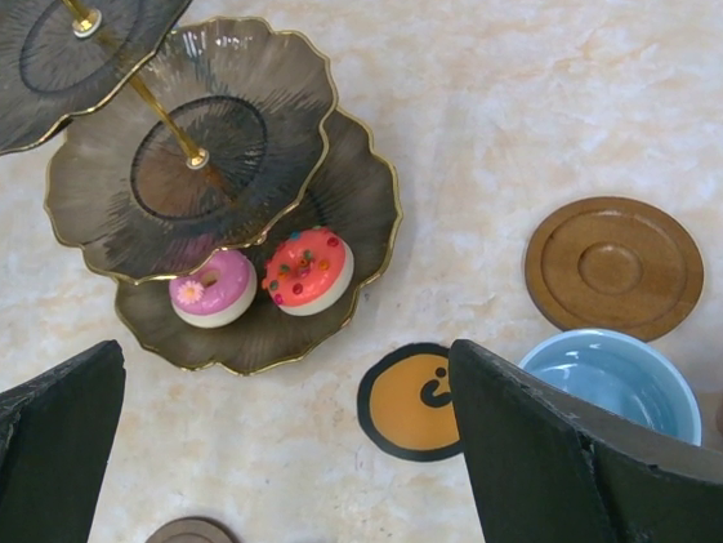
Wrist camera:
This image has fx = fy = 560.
Does a push to the left in the image carry the pink doughnut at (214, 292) toward or away from the smooth light blue mug?

away from

If objects are stored in an array ordered by image column, with index 0 at the left, which gets index 0: the pink doughnut or the smooth light blue mug?

the pink doughnut

